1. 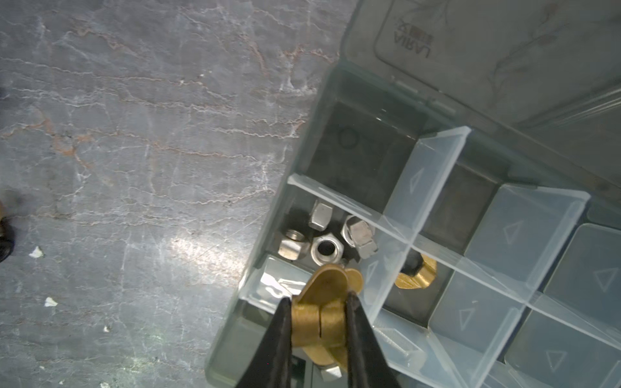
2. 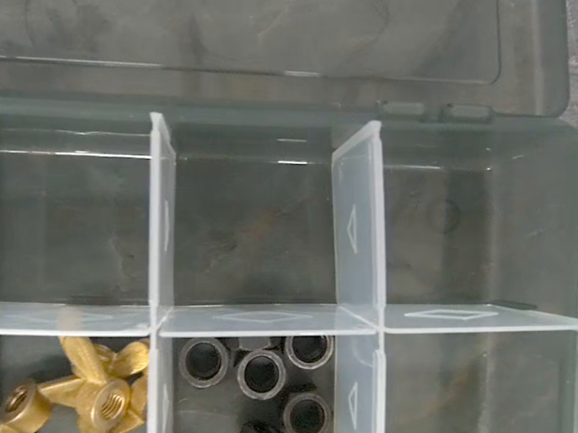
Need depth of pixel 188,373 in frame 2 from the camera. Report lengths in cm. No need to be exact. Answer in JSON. {"value_cm": 18}
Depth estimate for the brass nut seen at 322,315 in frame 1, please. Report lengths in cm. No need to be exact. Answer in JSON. {"value_cm": 8}
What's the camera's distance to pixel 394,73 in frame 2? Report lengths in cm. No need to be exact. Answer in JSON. {"value_cm": 22}
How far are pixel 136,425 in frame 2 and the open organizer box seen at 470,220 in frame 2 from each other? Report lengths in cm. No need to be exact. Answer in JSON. {"value_cm": 17}
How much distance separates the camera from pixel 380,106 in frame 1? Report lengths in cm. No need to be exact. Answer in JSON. {"value_cm": 15}
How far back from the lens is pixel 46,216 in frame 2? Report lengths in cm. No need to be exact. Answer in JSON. {"value_cm": 18}
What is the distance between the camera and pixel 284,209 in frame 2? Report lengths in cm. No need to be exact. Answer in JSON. {"value_cm": 20}
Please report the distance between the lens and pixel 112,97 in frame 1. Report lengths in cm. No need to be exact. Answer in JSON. {"value_cm": 16}
